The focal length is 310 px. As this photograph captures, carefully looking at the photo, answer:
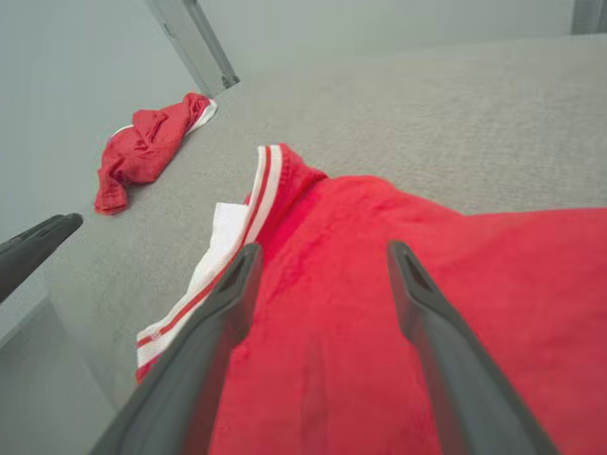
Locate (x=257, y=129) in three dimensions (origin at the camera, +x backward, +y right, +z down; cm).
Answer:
(-37.1, -5.5, -11.7)

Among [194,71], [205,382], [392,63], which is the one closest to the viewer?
[205,382]

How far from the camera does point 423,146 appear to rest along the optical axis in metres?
0.227

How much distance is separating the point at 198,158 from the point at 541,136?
34.2 centimetres

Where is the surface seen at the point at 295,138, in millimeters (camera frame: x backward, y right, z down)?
(-314, -8, -90)

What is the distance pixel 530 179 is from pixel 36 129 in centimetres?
100.4

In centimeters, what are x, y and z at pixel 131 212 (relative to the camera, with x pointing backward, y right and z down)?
(-36.9, -20.1, -1.8)

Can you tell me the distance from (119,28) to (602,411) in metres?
1.137

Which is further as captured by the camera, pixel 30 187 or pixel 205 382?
pixel 30 187

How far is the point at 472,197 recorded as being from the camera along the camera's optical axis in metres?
0.181

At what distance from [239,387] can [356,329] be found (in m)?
0.066

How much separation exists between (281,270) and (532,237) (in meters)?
0.117

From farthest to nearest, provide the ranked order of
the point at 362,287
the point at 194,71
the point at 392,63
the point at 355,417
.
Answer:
the point at 194,71, the point at 392,63, the point at 362,287, the point at 355,417

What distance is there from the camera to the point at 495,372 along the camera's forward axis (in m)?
0.063

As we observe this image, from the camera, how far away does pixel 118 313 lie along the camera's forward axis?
0.272 meters

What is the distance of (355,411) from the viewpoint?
115 mm

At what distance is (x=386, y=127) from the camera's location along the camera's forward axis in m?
0.265

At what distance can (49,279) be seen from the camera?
1.260 feet

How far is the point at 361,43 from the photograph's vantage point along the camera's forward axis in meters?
0.738

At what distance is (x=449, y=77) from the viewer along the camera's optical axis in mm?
286

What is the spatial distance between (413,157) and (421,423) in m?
0.174

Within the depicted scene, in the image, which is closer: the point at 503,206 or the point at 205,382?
the point at 205,382
